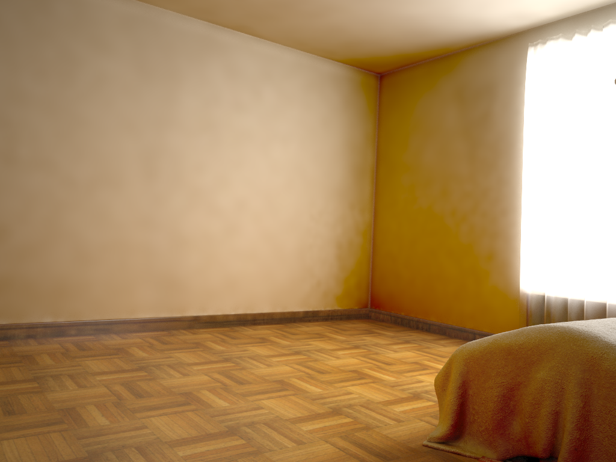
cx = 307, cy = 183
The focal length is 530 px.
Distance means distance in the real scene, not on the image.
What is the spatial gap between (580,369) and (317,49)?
3.74 metres

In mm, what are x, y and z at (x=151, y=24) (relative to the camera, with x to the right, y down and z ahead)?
(-1207, -1223, 4092)

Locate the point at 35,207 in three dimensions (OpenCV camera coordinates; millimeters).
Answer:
(-1821, 165, 3555)

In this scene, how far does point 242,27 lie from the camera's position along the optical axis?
4.45 m

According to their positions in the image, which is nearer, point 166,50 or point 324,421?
point 324,421

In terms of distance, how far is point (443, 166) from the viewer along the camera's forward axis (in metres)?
4.70

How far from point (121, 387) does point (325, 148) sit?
9.90 feet

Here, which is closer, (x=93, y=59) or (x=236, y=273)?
(x=93, y=59)

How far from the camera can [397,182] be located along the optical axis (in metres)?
5.13

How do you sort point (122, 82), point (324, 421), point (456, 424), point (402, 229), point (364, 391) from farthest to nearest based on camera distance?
point (402, 229) → point (122, 82) → point (364, 391) → point (324, 421) → point (456, 424)

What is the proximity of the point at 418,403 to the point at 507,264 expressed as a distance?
190cm

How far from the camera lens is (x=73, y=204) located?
370 cm

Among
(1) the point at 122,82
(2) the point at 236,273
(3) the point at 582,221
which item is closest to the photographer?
(3) the point at 582,221

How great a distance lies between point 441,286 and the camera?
4581 millimetres

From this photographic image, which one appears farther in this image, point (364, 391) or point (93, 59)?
point (93, 59)

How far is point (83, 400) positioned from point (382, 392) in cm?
141

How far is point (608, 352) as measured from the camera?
64.7 inches

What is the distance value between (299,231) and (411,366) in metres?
1.82

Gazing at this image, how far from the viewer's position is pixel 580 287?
3.56m

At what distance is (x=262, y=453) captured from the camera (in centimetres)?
185

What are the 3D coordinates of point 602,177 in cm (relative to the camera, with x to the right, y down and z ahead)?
(195, -4, 352)

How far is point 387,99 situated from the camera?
5.37 meters

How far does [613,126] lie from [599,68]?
1.41 feet
